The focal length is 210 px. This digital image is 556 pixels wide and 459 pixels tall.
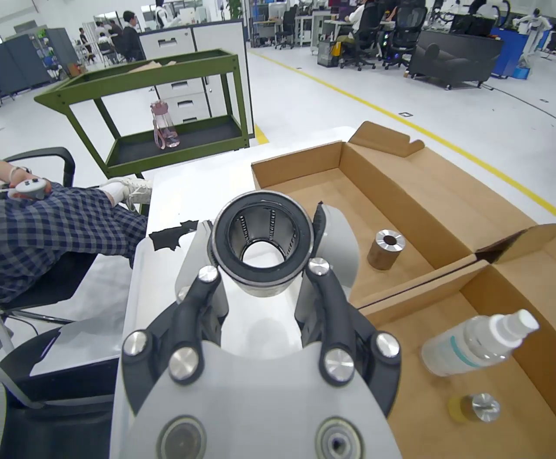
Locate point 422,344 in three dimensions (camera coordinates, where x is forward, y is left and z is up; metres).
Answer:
(0.240, -0.188, -0.150)

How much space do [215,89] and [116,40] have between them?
4.662 meters

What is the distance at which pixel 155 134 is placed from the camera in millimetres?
1041

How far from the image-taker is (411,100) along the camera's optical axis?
2.416 m

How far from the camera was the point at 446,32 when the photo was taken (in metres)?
2.423

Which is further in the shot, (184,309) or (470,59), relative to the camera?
(470,59)

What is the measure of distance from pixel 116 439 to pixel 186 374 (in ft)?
0.580

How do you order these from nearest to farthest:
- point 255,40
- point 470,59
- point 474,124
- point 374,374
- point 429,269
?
point 374,374, point 429,269, point 474,124, point 470,59, point 255,40

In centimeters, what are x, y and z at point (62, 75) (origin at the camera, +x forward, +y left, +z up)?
(412.4, 452.7, 320.5)

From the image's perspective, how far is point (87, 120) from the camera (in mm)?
2678

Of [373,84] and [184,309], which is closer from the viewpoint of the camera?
[184,309]

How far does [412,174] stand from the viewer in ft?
1.344

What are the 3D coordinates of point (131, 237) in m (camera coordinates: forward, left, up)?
(0.568, 0.382, -0.043)

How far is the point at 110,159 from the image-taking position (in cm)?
92.7

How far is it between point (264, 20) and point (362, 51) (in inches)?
115.29

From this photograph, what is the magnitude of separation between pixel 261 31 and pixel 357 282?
22.770 feet

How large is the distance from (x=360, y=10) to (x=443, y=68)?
1888 mm

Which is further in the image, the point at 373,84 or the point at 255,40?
the point at 255,40

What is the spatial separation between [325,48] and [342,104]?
8.212ft

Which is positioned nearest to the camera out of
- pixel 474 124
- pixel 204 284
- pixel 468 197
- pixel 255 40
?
pixel 204 284

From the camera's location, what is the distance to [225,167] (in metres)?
0.552

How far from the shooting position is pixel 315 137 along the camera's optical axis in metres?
0.606

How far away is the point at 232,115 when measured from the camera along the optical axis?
1222 millimetres
